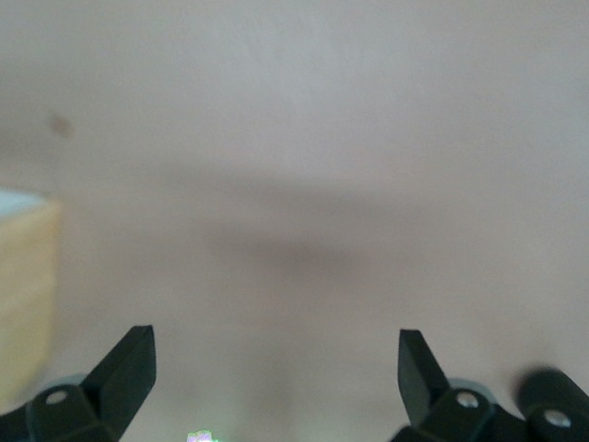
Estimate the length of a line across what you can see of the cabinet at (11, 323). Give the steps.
Actual span ≈ 28.2 cm
Endpoints: (11, 191), (11, 401)
Apparent span = 401 - 191 = 210 px
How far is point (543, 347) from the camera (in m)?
0.649
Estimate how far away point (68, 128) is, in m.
0.564
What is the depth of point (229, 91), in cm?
56.2
